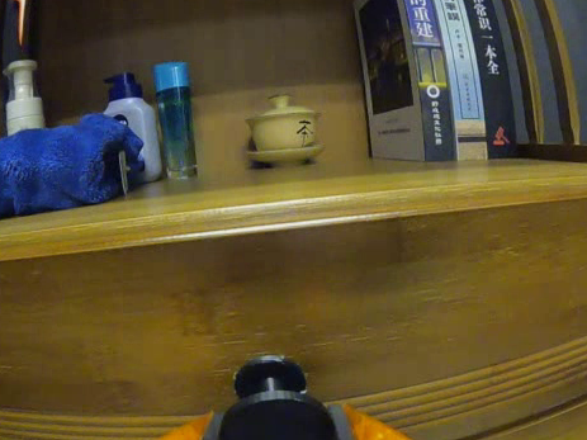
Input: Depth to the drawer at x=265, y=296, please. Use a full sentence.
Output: The camera depth at the drawer at x=265, y=296 is 0.155 meters.
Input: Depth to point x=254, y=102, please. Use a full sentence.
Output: The camera depth at point x=254, y=102 is 0.503 meters.
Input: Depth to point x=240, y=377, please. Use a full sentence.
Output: The camera depth at point x=240, y=377 is 0.153 meters.
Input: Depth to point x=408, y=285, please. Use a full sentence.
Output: The camera depth at point x=408, y=285 is 0.161 meters.
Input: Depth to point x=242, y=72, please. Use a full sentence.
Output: The camera depth at point x=242, y=72 is 0.495 meters.
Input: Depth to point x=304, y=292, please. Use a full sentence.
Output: The camera depth at point x=304, y=292 is 0.157 meters.
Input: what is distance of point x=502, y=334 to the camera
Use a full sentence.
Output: Judging by eye, point x=502, y=334 is 0.172 meters from the camera.
